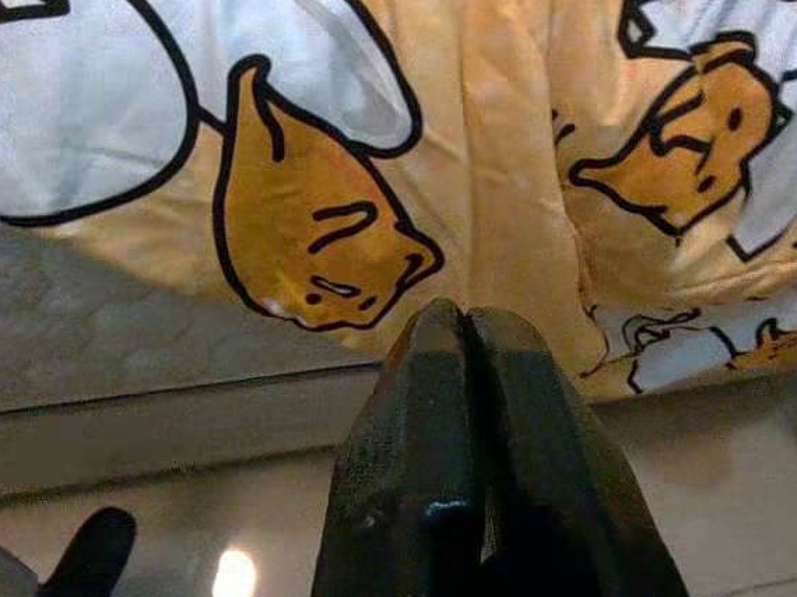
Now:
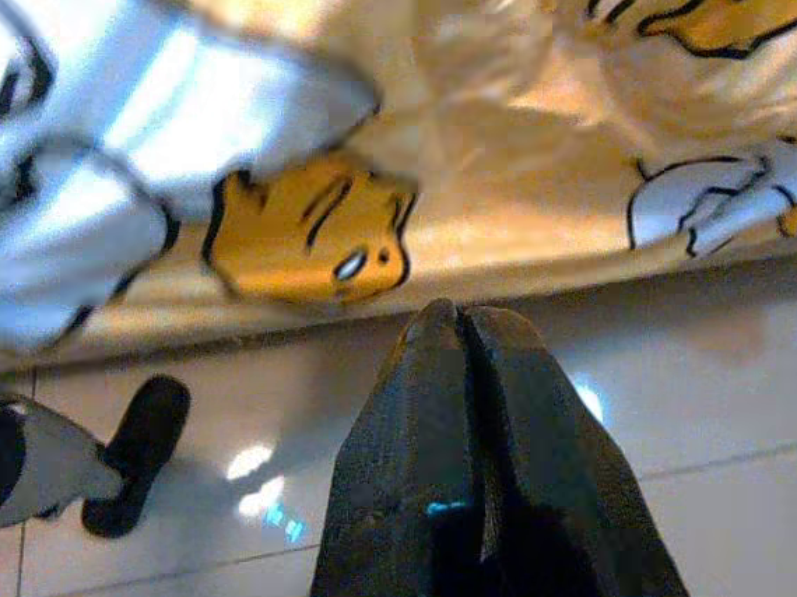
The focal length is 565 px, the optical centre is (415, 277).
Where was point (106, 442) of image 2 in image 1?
[40, 582]
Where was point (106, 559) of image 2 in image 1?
out of view
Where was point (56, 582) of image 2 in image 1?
out of view
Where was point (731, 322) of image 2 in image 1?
[699, 449]
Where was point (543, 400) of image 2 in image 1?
on the gripper
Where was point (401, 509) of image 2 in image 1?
on the gripper
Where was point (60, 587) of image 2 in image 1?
out of view
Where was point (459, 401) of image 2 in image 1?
on the gripper
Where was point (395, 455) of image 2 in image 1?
on the gripper
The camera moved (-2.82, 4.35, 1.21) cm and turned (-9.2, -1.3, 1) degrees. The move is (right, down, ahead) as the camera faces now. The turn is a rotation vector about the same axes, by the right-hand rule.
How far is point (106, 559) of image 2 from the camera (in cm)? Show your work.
Match in image 1: out of view, so can't triangulate
Depth ≈ 63.6 cm
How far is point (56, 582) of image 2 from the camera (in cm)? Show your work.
Match in image 1: out of view, so can't triangulate
Depth ≈ 62.6 cm
